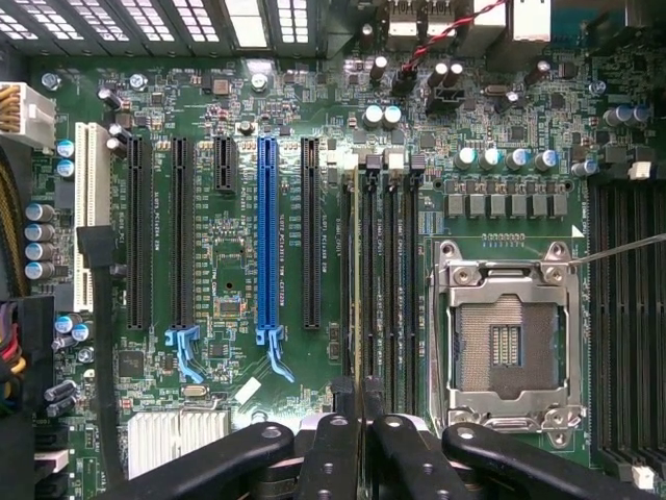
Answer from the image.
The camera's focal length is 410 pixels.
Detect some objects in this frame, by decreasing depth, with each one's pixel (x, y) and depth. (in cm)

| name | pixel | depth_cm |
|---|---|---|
| cylindrical capacitor | [620, 115] | 20.3 |
| silver CPU socket | [504, 349] | 20.0 |
| black RAM slot | [310, 177] | 19.8 |
| cylindrical capacitor | [545, 160] | 19.8 |
| cylindrical capacitor | [515, 160] | 19.7 |
| cylindrical capacitor | [465, 157] | 19.7 |
| cylindrical capacitor | [373, 115] | 19.5 |
| cylindrical capacitor | [541, 69] | 19.5 |
| black RAM slot | [182, 153] | 19.4 |
| black RAM slot | [138, 231] | 19.4 |
| black RAM slot | [225, 148] | 19.3 |
| cylindrical capacitor | [455, 71] | 19.3 |
| cylindrical capacitor | [439, 72] | 19.3 |
| cylindrical capacitor | [66, 389] | 19.2 |
| cylindrical capacitor | [380, 64] | 19.1 |
| cylindrical capacitor | [34, 211] | 18.9 |
| cylindrical capacitor | [34, 251] | 18.9 |
| cylindrical capacitor | [33, 231] | 18.9 |
| blue expansion slot | [270, 332] | 18.7 |
| cylindrical capacitor | [57, 409] | 18.6 |

